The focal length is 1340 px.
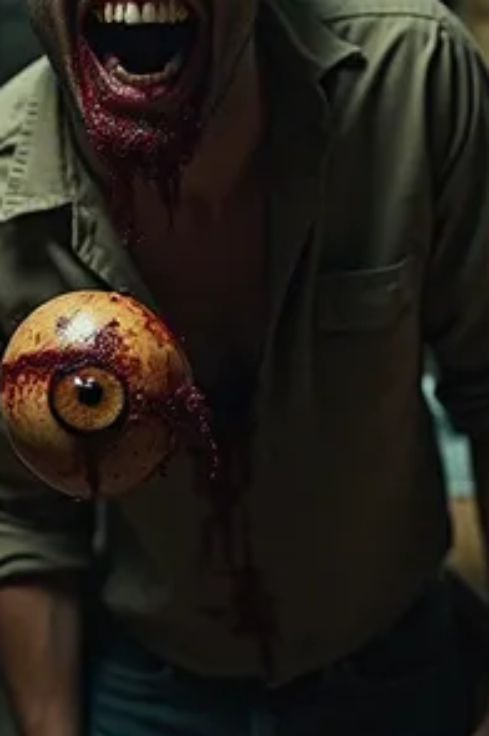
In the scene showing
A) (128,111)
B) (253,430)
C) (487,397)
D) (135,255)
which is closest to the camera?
(128,111)

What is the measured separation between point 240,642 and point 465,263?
28 centimetres

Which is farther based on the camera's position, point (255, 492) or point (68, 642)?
point (68, 642)

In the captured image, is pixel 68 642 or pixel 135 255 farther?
pixel 68 642

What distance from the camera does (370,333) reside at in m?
0.72

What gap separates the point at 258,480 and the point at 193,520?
2.3 inches

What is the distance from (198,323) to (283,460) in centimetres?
18

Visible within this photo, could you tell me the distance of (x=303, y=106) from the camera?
0.62m

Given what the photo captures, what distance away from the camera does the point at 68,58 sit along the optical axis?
1.21 ft

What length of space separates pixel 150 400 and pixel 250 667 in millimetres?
565

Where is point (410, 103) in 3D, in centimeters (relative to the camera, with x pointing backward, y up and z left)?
(-73, 14, -9)

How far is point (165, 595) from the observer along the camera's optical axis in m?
0.84

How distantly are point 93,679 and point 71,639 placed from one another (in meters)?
0.06

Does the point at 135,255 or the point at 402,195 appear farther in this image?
the point at 402,195

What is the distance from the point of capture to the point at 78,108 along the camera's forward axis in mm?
372

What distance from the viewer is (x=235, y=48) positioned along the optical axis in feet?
1.27

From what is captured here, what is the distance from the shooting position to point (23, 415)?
1.14 feet

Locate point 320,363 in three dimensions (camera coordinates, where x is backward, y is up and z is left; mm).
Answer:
(-696, 3, -39)

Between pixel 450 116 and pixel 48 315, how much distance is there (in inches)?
17.6

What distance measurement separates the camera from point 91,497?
1.21 ft

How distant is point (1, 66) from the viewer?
0.54m

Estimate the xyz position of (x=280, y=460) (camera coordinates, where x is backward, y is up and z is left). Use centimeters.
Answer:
(-70, -5, -2)

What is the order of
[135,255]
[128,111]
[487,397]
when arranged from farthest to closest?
[487,397]
[135,255]
[128,111]
